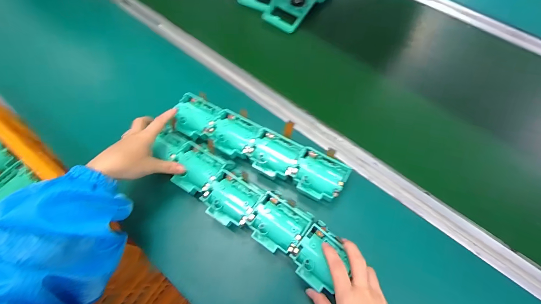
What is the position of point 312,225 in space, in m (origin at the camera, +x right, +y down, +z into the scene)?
(0.057, 0.099, 0.365)

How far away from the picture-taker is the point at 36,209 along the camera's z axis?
0.27 metres

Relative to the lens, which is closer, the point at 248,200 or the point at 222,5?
the point at 248,200

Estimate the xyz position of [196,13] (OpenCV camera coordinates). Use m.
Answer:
(-0.198, -0.371, 0.728)

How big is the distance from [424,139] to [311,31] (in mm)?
472

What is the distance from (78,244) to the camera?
0.995 ft

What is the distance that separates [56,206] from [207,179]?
176 millimetres

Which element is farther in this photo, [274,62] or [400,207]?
[274,62]

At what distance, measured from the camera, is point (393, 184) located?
42.7 cm

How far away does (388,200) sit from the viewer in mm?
421

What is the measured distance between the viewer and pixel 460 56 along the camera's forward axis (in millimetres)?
726

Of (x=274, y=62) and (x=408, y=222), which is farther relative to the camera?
(x=274, y=62)

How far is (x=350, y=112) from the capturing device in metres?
0.93

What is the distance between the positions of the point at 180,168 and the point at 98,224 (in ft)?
0.40

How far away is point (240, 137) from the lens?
0.43 m

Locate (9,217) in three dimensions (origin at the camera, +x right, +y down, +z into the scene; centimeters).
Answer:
(-26.2, 6.6, 27.4)

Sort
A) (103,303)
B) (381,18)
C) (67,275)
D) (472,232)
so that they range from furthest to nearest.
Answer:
1. (381,18)
2. (103,303)
3. (472,232)
4. (67,275)

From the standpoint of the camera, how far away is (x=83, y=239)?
0.31 metres

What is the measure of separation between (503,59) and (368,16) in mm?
342

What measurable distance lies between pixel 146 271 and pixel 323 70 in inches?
27.53

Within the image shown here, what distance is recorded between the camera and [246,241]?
39.5cm

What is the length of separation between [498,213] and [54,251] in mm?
851

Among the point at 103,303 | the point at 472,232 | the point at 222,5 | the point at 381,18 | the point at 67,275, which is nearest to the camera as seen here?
the point at 67,275
